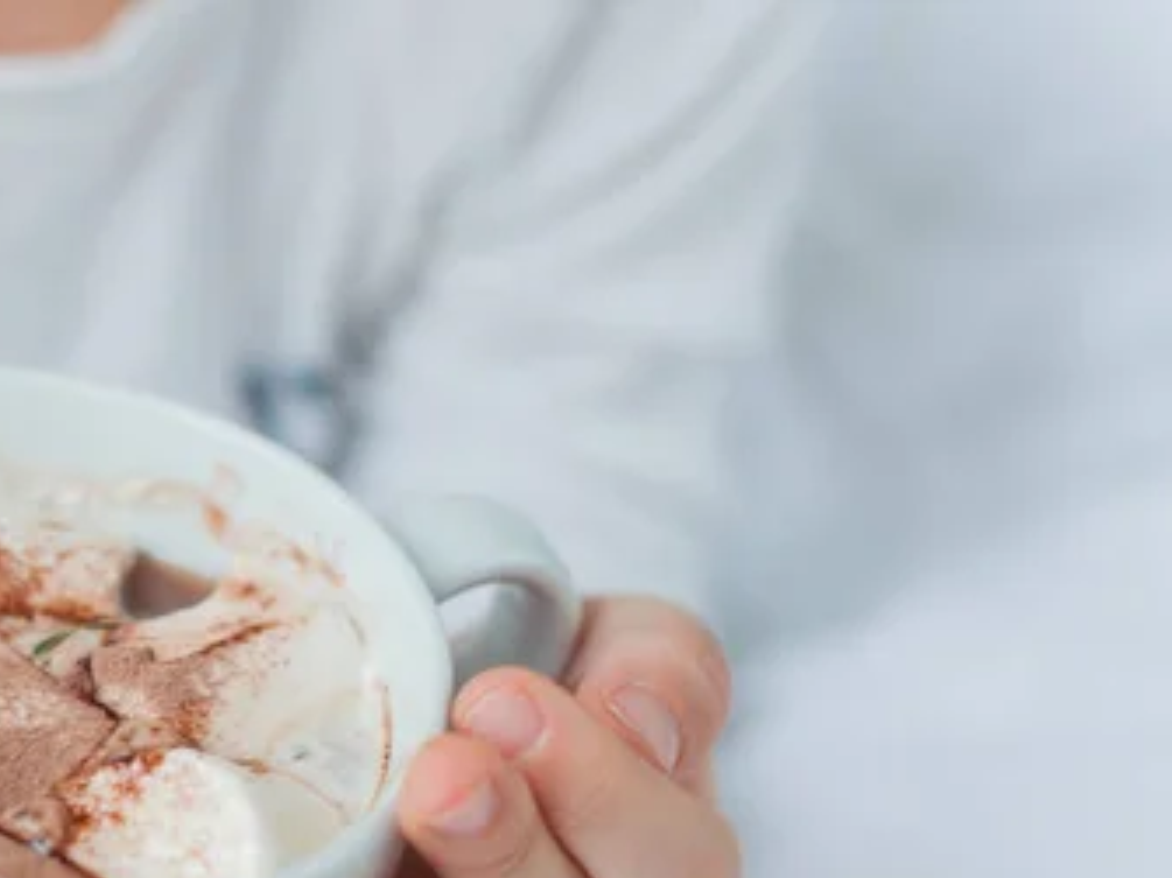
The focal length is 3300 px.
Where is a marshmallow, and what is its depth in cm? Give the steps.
Location: (257, 690)
Endpoints: (103, 648), (383, 729)
Size in the image = sqrt((383 - 103)^2 + (729 - 648)^2) = 291 px
Real size: about 3.2 cm
Depth = focal length * real size / size in the image = 3300 * 3.2 / 291 = 36.3 cm
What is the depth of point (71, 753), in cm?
34.7
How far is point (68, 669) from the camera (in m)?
0.364
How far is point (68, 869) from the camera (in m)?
0.334
